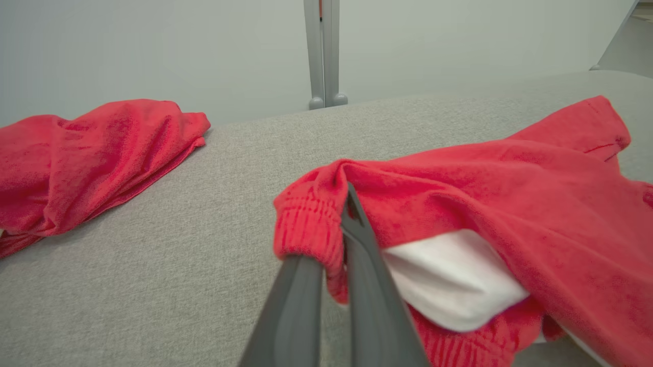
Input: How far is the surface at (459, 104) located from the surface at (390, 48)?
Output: 0.354 m.
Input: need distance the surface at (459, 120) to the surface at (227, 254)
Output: 0.291 m.
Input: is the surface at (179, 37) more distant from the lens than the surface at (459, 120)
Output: Yes.
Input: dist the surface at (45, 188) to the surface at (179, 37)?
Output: 0.432 m.
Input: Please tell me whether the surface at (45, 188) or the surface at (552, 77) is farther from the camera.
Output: The surface at (552, 77).
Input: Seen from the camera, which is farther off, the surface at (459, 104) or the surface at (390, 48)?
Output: The surface at (390, 48).
